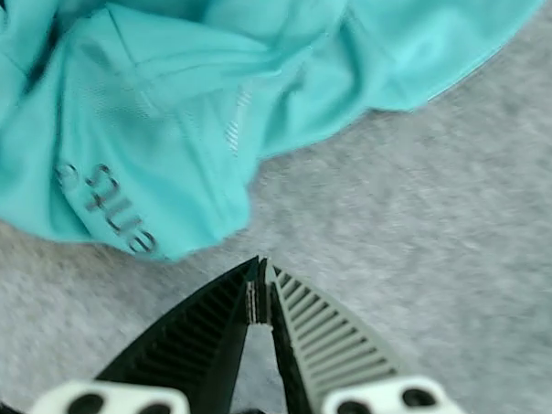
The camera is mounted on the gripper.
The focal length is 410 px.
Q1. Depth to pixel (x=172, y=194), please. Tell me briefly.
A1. I'd estimate 17.4 cm.

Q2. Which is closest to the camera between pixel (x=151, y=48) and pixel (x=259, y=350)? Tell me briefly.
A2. Pixel (x=151, y=48) is the nearer one.

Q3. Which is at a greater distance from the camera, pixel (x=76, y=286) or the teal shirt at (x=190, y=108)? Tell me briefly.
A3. Looks like pixel (x=76, y=286).

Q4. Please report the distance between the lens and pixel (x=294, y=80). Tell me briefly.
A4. About 17.9 cm.

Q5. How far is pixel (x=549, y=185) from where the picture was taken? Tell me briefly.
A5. The depth is 21.1 cm.

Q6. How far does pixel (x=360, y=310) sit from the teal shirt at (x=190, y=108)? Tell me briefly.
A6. Best guess: 14.5 cm.

